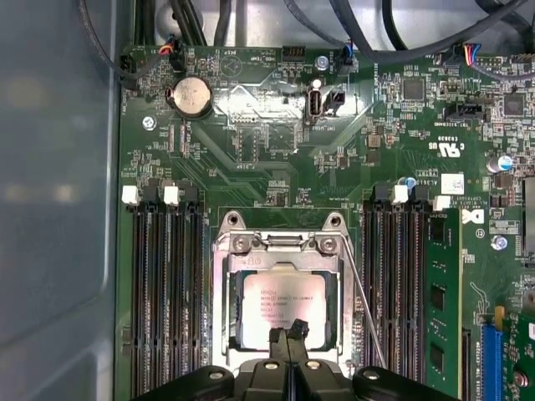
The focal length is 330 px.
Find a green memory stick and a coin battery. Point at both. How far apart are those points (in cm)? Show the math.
Green memory stick: pixel (440, 301), depth ≈ 16.4 cm
Coin battery: pixel (190, 96), depth ≈ 17.7 cm
Gap in the image plane ≈ 16.6 cm
Depth gap = 17.7 - 16.4 = 1.3 cm
Distance = sqrt(gap in the image plane^2 + depth gap^2) = sqrt(16.6^2 + 1.3^2) = 16.7 cm
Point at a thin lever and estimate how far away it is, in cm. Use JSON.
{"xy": [366, 309], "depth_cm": 18.1}
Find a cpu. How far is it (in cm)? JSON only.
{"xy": [282, 306], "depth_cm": 17.4}
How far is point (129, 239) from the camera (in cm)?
17.8
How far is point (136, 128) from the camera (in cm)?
18.2
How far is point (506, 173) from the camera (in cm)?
18.6
